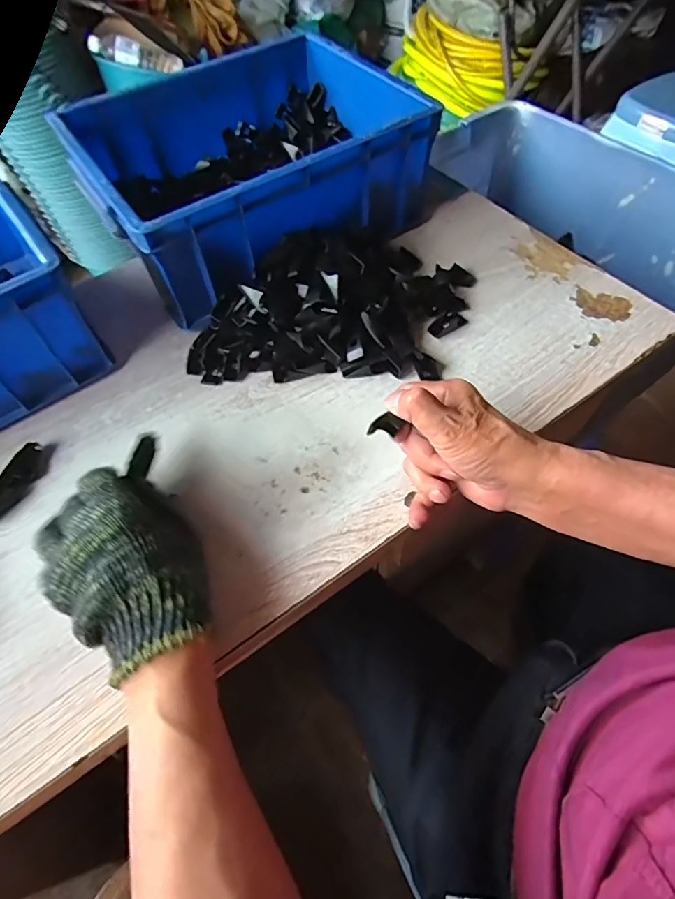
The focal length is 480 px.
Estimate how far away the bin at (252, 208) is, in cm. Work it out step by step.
Edge pixels: (110, 231), (412, 88)
Physical span ≈ 38.4 cm
Span in pixels = √((412 - 110)² + (231 - 88)²) = 334 px
Depth = focal length · physical span / span in pixels = 480 · 38.4 / 334 = 55.2 cm
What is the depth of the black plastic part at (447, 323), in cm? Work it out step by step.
Edge pixels: (429, 333), (462, 315)
Physical span ≈ 3.9 cm
Span in pixels = √((462 - 429)² + (333 - 315)²) = 38 px
Depth = focal length · physical span / span in pixels = 480 · 3.9 / 38 = 49.3 cm
